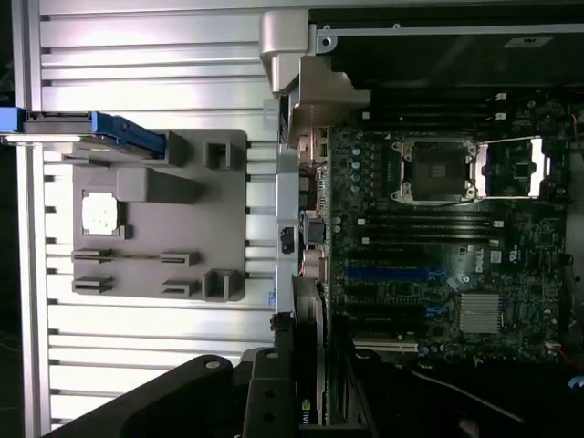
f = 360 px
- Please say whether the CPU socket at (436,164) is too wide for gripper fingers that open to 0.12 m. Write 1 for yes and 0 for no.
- 0
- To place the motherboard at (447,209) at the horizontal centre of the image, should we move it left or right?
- Left.
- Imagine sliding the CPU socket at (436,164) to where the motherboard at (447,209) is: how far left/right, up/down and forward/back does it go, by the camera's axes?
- 0.013 m to the right, 0.050 m down, 0.002 m forward.
